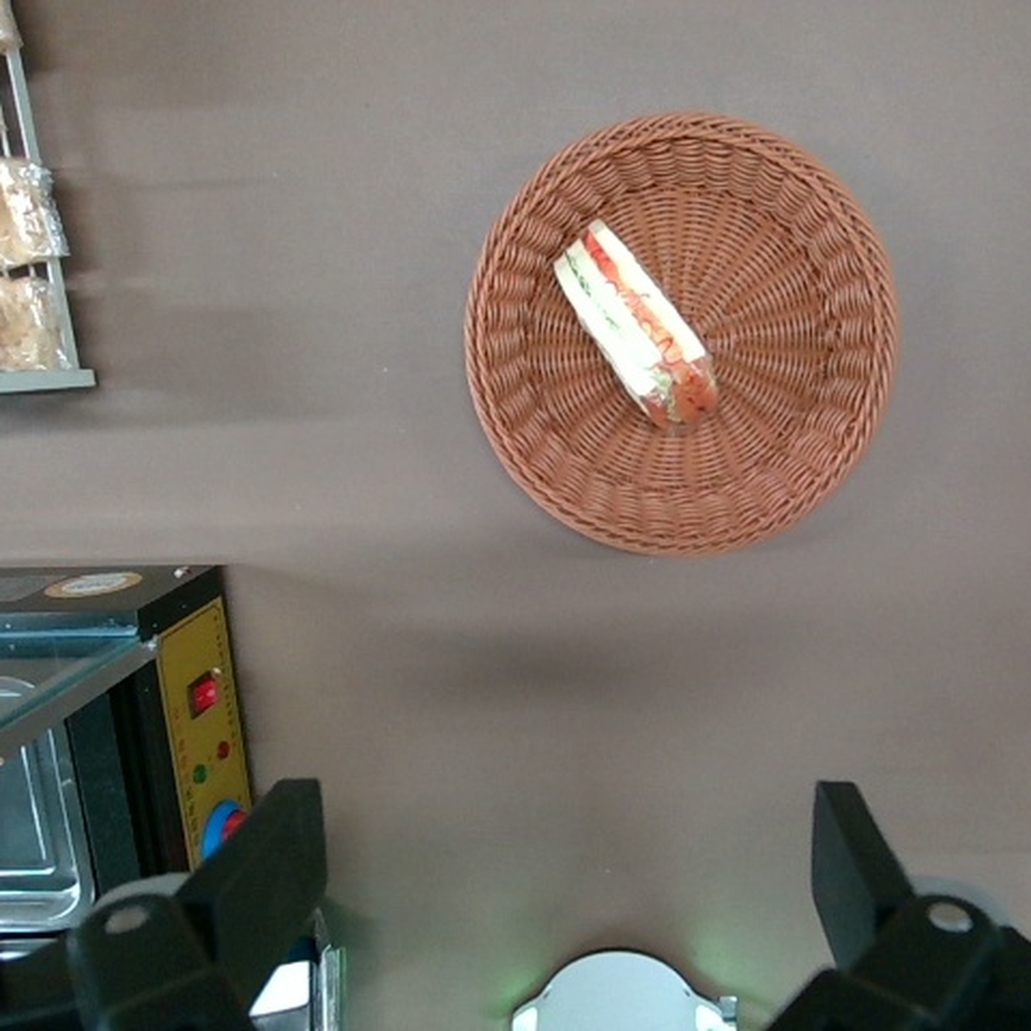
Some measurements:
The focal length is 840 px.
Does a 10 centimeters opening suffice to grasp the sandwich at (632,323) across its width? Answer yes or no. Yes
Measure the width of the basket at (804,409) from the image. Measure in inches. 11.5 inches
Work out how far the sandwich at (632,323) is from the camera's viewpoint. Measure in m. 0.516 meters
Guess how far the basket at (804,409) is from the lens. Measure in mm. 614 millimeters
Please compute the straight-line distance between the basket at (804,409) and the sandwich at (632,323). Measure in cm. 16.5 centimeters
